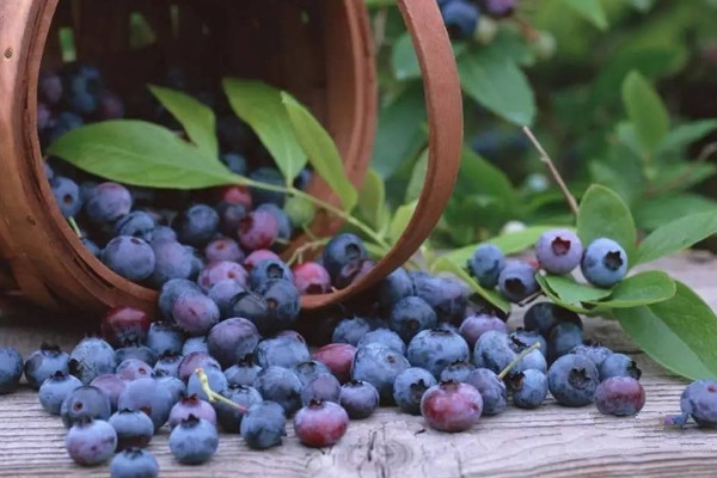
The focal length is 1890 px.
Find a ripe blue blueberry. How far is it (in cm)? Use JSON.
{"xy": [573, 380], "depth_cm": 48.9}
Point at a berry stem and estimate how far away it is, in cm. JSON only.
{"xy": [552, 170], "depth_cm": 55.1}
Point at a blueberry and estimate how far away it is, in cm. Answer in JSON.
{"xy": [452, 406], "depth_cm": 46.6}
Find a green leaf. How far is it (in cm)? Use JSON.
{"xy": [139, 155], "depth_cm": 55.9}
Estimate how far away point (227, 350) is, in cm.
49.7
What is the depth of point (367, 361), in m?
0.49
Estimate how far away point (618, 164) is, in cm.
71.5
